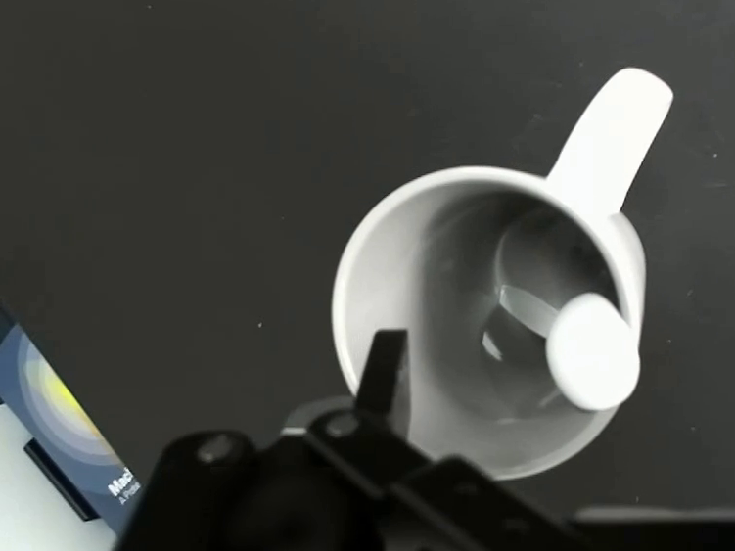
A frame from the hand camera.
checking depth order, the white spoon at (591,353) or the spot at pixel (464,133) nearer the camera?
The white spoon at (591,353).
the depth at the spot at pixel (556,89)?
29.9 cm.
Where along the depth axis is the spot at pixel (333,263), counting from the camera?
The camera is 35.8 cm from the spot at pixel (333,263).
